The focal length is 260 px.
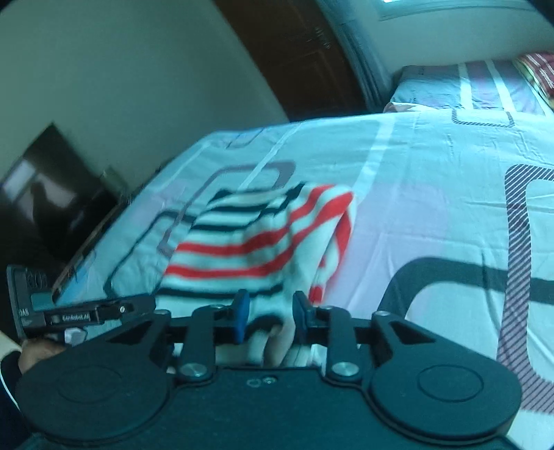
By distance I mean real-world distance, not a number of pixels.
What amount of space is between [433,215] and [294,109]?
7.289 ft

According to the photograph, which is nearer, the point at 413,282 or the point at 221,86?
the point at 413,282

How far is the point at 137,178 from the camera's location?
1564 mm

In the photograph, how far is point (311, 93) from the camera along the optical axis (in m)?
1.92

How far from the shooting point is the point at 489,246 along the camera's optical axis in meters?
0.18

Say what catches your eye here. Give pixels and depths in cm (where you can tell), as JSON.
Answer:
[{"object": "garment", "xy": [249, 242]}, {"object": "dark TV screen", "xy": [52, 197], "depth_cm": 101.7}]

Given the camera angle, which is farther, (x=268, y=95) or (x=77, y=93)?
(x=268, y=95)

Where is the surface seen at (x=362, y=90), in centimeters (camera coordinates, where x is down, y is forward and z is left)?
(-104.0, 152.8, -62.4)

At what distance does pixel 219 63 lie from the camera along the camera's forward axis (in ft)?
5.75

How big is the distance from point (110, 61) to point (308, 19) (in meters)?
1.44

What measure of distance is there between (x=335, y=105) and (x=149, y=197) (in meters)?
1.76

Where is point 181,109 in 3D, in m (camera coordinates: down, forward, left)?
(-0.952, 1.667, 0.681)

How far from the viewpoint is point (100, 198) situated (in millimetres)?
1228

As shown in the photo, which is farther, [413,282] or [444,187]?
[444,187]

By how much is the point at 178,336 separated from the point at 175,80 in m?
2.04

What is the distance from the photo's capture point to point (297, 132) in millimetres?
538

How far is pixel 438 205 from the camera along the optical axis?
245 millimetres

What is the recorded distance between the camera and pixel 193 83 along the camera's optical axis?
1663mm
